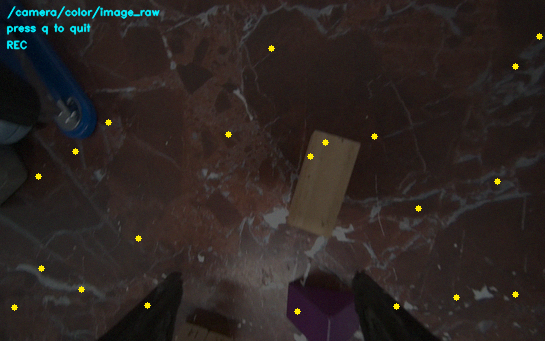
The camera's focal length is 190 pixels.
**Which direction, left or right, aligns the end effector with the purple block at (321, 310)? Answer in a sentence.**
Aligning the TCP with the purple block at (321, 310) requires a shift to the right.

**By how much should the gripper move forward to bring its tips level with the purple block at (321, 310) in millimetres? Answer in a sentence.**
The along-axis distance from the fingertips to the purple block at (321, 310) works out to 18 mm.

